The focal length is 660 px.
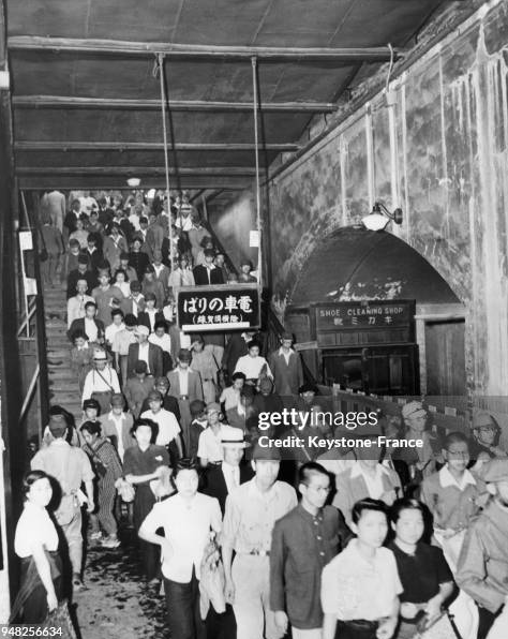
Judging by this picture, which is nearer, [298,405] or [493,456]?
[493,456]

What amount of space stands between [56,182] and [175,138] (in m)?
3.90

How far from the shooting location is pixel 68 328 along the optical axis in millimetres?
12247

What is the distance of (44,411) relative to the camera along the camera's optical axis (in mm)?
10718

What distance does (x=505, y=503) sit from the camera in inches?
171

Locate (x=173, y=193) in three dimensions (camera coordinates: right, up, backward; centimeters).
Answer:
(-203, 317, -1671)

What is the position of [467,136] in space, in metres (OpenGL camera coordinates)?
(2.27, 1.94, -7.07)

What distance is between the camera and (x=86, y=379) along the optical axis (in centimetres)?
970

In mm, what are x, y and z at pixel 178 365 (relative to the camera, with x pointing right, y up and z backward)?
(-1191, -718, -10485)

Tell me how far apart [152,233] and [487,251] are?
9.49 m

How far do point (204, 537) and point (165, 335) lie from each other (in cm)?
644

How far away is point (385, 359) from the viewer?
1223cm

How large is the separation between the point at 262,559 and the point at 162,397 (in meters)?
4.74

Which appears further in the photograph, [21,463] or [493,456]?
[21,463]

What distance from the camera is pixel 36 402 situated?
11101 millimetres

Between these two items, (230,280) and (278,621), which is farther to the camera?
(230,280)

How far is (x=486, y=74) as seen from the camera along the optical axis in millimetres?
6689

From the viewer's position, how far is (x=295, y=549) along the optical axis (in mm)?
4307

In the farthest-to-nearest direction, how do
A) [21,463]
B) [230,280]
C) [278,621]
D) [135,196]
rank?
1. [135,196]
2. [230,280]
3. [21,463]
4. [278,621]

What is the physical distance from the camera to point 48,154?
13.0 m

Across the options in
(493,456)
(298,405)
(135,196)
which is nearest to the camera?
(493,456)

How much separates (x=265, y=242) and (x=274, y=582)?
1077cm

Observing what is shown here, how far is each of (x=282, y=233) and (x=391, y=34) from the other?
18.1 feet
